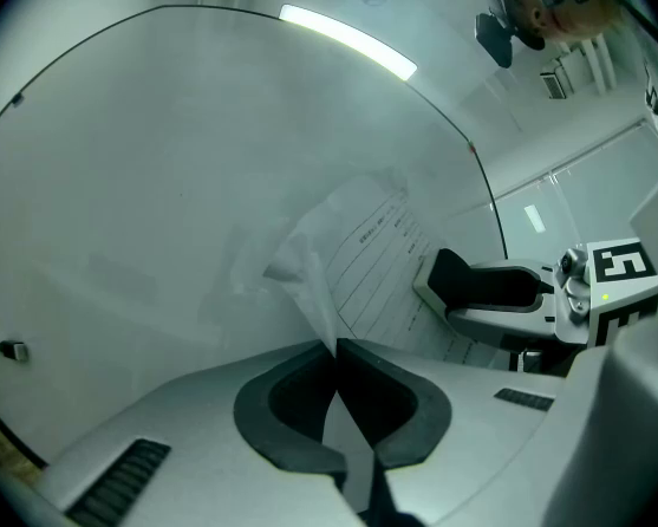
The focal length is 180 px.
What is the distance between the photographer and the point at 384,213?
17.4 centimetres

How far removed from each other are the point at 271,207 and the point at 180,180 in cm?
7.6

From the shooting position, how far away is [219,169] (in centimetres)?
11.8

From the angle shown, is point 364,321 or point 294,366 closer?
point 294,366

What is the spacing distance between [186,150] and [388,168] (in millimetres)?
214

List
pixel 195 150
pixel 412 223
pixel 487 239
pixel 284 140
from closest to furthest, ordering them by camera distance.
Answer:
pixel 195 150
pixel 284 140
pixel 412 223
pixel 487 239

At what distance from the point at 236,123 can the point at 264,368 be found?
0.647ft

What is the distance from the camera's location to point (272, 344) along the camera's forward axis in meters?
0.11

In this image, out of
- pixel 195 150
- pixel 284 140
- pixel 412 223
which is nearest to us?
pixel 195 150

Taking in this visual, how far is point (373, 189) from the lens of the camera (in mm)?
175

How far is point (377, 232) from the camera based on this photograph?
0.16 metres

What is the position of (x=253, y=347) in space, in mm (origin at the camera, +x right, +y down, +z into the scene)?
(-49, 56, 107)

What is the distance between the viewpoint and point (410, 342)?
0.509 feet

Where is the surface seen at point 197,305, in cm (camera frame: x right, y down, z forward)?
(-8.3, 2.7, 9.8)

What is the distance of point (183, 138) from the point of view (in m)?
0.11

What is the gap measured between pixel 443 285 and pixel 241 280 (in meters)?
0.17

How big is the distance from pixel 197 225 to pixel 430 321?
0.22 meters

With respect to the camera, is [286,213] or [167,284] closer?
[167,284]

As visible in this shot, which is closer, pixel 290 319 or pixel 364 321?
pixel 290 319

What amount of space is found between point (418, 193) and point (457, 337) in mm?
192

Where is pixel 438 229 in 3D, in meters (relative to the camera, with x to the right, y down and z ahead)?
(0.148, -0.044, 0.214)

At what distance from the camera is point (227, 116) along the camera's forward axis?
0.13 m

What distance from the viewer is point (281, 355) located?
8.7 centimetres
